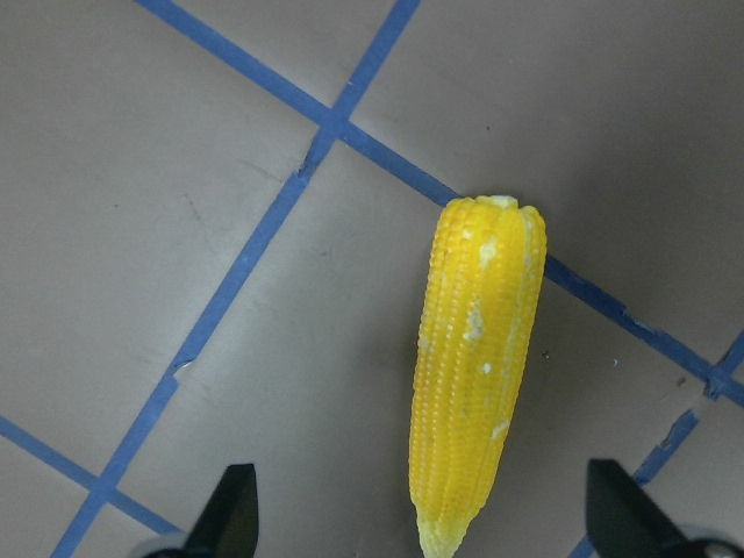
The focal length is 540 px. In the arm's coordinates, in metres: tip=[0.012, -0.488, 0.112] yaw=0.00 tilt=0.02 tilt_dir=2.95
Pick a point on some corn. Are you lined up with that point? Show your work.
Corn: pixel (486, 262)
Going straight down, the gripper lands at: (405, 364)
Gap right in the picture: about 0.034 m
Gap up in the picture: about 0.057 m
Picture right, in the arm's axes = (cos(yaw), sin(yaw)) = (cos(0.00), sin(0.00)) = (1.000, 0.000)
Picture up, in the arm's axes = (-sin(yaw), cos(yaw)) = (0.000, 1.000)
Move = gap right * picture right + gap up * picture up = 0.034 * (1.000, 0.000) + 0.057 * (0.000, 1.000) = (0.034, 0.057) m
New position = tip + move = (0.012, -0.488) + (0.034, 0.057) = (0.046, -0.431) m
Length of the move = sqrt(0.034^2 + 0.057^2) = 0.066 m
Lined up (within 0.02 m)? 0.066 >= 0.02, so no
